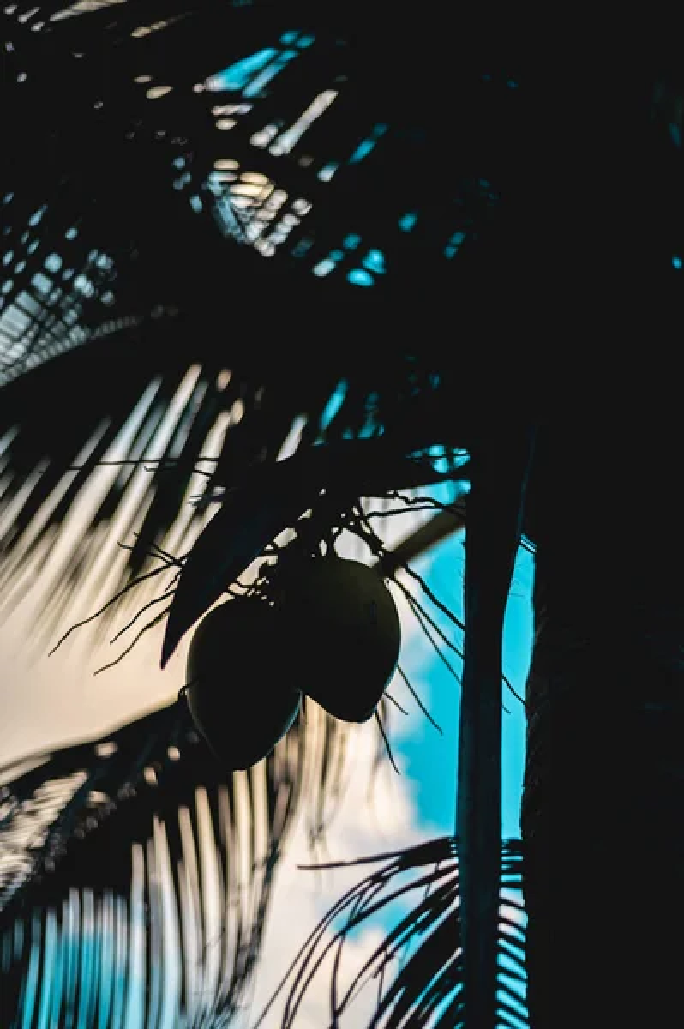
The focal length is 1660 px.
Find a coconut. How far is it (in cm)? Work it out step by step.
Location: (240, 681)
Edge pixels: (235, 597), (244, 767)
Apparent size = √((244 − 235)² + (767 − 597)²) = 170 px
Actual size ≈ 24.0 cm
Depth = focal length × actual size ÷ apparent size = 1660 × 24.0 ÷ 170 = 234.4 cm
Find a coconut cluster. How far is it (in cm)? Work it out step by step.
Location: (292, 655)
Edge pixels: (194, 722), (390, 592)
Apparent size = √((390 − 194)² + (722 − 592)²) = 235 px
Actual size ≈ 33.0 cm
Depth = focal length × actual size ÷ apparent size = 1660 × 33.0 ÷ 235 = 233.1 cm
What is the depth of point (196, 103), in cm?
274.9
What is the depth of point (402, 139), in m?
2.626
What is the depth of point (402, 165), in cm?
265.1
